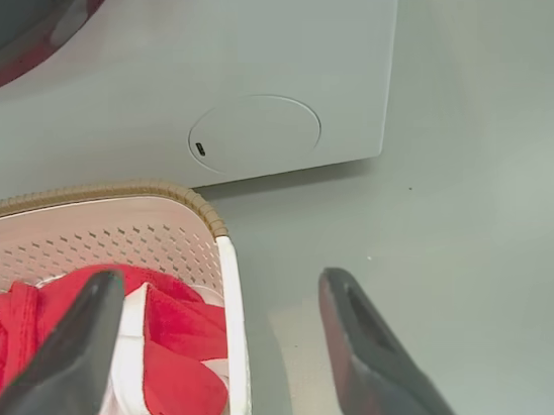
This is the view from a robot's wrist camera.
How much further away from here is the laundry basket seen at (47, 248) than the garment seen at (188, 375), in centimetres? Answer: About 7.5 cm.
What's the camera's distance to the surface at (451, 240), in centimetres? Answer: Estimated at 44.0 cm.
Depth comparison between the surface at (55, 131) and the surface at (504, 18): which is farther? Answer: That's the surface at (504, 18).
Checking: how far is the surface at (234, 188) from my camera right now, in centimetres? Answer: About 50.5 cm from the camera.
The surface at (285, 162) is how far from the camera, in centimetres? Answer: The depth is 44.9 cm.
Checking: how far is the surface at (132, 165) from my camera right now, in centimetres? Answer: The depth is 42.8 cm.
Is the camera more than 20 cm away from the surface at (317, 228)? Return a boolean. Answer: true
